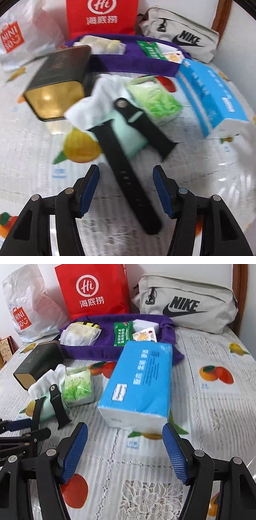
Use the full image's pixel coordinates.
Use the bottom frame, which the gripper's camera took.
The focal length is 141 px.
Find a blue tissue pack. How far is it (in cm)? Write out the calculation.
Position in the image: (140, 382)
Edges: (107, 384), (170, 388)
Span in the image = √((170 - 107)² + (388 - 384)²) = 63 px
Actual span ≈ 8.5 cm
Distance = focal length × actual span / span in the image = 141 × 8.5 / 63 = 19.0 cm
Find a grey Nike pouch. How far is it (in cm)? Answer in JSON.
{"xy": [186, 302], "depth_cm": 33.7}
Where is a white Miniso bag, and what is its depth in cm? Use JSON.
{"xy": [31, 304], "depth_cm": 34.5}
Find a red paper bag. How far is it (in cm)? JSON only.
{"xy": [94, 284], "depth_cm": 36.2}
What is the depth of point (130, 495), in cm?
13.9
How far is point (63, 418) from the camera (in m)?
0.218
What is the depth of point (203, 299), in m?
0.315
